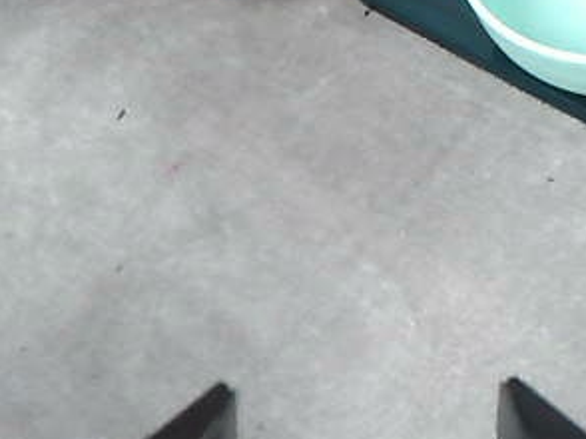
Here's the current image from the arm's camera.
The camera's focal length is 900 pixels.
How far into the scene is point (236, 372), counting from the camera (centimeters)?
34.5 cm
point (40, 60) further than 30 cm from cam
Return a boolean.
true
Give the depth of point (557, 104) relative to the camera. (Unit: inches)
13.8 in
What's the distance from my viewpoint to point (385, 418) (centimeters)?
32.0 cm
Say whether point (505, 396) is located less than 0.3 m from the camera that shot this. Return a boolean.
true
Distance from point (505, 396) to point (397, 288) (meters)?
0.223 m
